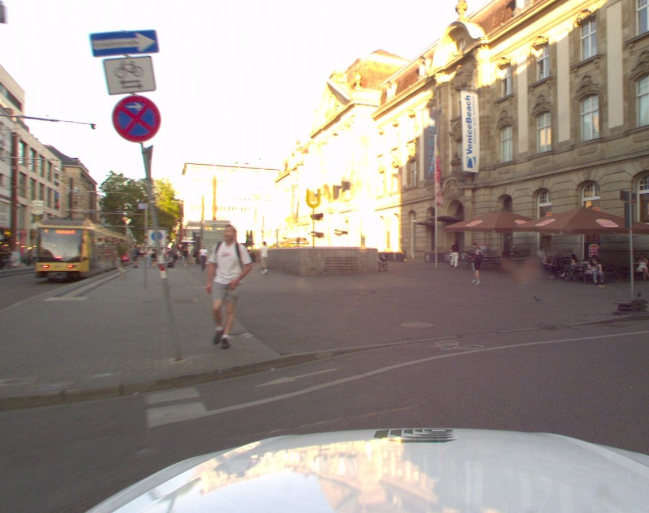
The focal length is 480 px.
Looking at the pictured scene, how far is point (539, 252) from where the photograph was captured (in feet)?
85.4

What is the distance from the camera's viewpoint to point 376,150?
55091mm

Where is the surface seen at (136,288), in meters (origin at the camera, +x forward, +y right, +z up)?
(18.37, -6.35, -1.08)

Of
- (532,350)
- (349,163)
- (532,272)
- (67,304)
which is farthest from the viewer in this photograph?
(349,163)

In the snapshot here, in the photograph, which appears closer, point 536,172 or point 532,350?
point 532,350

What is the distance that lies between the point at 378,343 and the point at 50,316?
7455 mm

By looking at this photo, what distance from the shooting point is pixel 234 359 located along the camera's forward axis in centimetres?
669

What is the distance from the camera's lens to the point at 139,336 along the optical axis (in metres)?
9.04

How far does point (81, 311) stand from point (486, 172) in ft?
95.8

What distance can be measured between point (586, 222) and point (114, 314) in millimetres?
18089

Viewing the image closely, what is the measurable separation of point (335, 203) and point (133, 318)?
162ft

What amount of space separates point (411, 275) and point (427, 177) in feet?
62.5

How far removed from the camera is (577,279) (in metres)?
19.6

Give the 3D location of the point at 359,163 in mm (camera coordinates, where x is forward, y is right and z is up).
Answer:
(54961, 4321, 10453)

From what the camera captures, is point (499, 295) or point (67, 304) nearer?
point (67, 304)

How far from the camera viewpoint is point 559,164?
2756 centimetres

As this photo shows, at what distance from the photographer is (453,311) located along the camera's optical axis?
11.3 metres

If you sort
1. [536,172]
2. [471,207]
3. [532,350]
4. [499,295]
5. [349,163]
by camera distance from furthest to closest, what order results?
[349,163] > [471,207] > [536,172] > [499,295] > [532,350]

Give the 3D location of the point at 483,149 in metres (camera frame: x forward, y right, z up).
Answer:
(34.39, 12.00, 7.88)

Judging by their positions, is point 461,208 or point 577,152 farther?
point 461,208

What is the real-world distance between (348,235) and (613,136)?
37.0m

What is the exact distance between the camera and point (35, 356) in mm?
7589

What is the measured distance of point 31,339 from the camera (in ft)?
29.9
